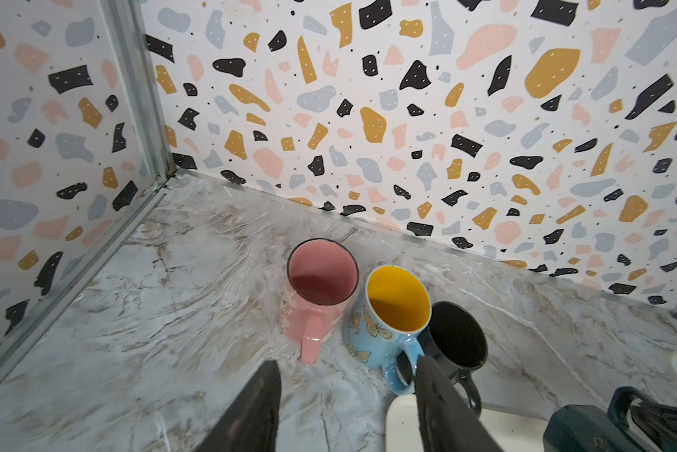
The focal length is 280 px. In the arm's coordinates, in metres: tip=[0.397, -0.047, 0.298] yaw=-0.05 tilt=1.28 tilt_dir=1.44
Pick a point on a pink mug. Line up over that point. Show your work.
Pink mug: at (322, 281)
Spot straight below the gripper: below the picture
Gap right in the picture ~ 0.026 m
Gap up in the picture ~ 0.189 m
Picture right, in the arm's axes = (cos(yaw), sin(yaw)) = (cos(-0.05), sin(-0.05)) = (0.999, -0.050)
Picture up, in the arm's axes = (-sin(yaw), cos(yaw)) = (0.050, 0.999)
Move = gap right * picture right + gap up * picture up = 0.026 * (0.999, -0.050) + 0.189 * (0.050, 0.999) = (0.035, 0.188) m
Goal = tip + move = (0.397, -0.047) + (0.035, 0.188) = (0.432, 0.141) m
Length of the move = sqrt(0.035**2 + 0.188**2) = 0.191 m
Lined up to begin with (within 0.02 m)? 0.191 >= 0.02, so no
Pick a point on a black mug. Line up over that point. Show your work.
Black mug: at (451, 339)
Spot straight below the gripper: below the picture
Gap right in the picture ~ 0.213 m
Gap up in the picture ~ 0.136 m
Picture right, in the arm's axes = (cos(yaw), sin(yaw)) = (cos(-0.05), sin(-0.05)) = (0.999, -0.050)
Picture up, in the arm's axes = (-sin(yaw), cos(yaw)) = (0.050, 0.999)
Move = gap right * picture right + gap up * picture up = 0.213 * (0.999, -0.050) + 0.136 * (0.050, 0.999) = (0.220, 0.125) m
Goal = tip + move = (0.397, -0.047) + (0.220, 0.125) = (0.617, 0.078) m
Length of the move = sqrt(0.220**2 + 0.125**2) = 0.253 m
Lined up to begin with (within 0.02 m)? 0.253 >= 0.02, so no
